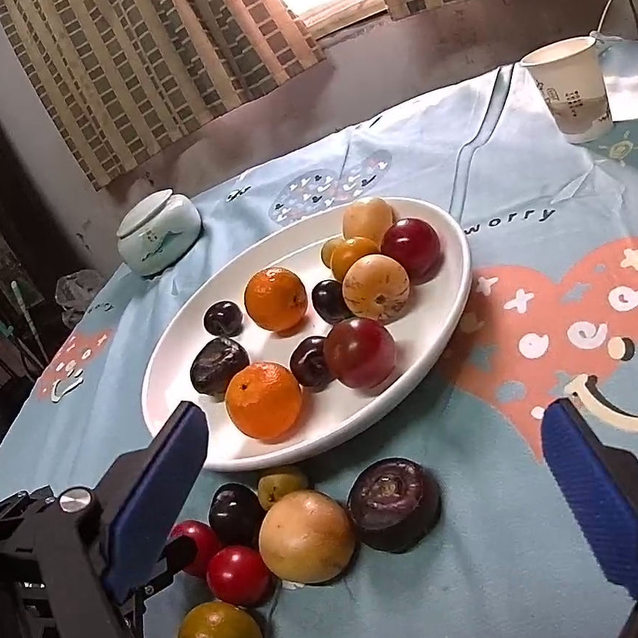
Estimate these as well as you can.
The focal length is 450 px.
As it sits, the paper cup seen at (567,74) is 77 millimeters tall.
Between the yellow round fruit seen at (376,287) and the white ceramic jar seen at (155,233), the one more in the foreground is the yellow round fruit.
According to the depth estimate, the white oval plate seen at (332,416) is 246 millimeters from the camera.
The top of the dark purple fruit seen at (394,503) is 20 millimeters above the tabletop.
